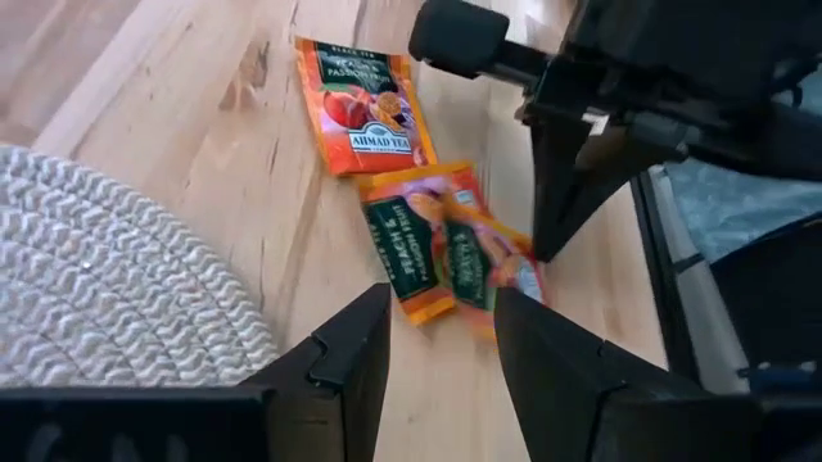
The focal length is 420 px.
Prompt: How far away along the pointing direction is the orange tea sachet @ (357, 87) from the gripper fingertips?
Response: around 12.4 centimetres

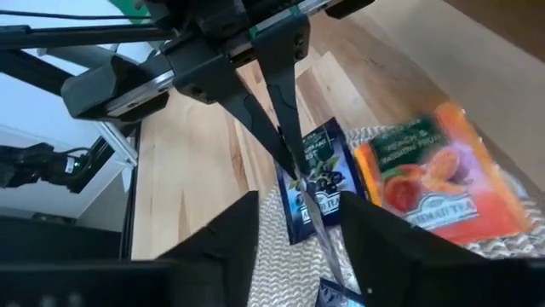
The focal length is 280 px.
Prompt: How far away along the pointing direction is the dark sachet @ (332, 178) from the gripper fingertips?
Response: around 8.0 centimetres

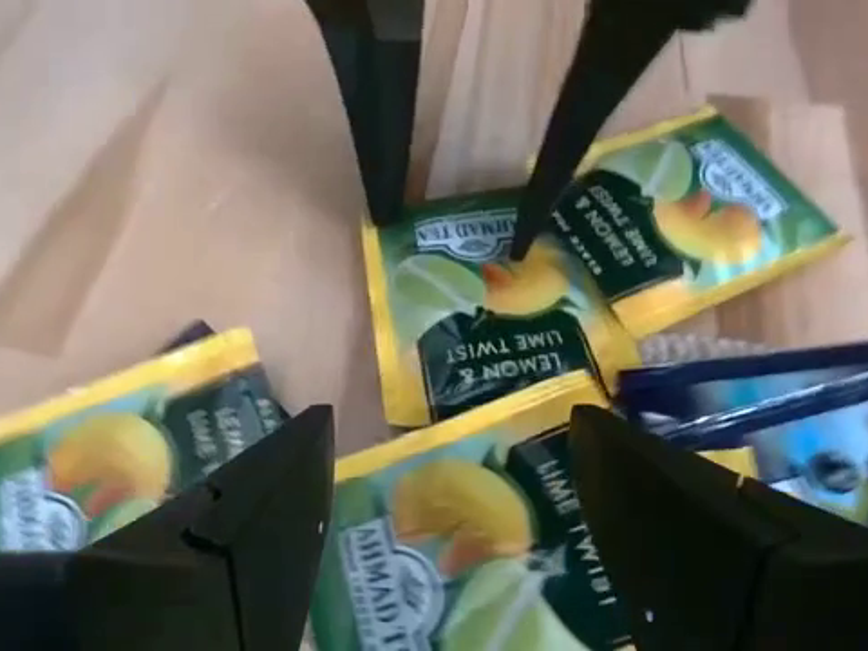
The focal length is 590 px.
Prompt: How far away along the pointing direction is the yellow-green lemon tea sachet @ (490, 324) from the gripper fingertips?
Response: around 5.2 centimetres

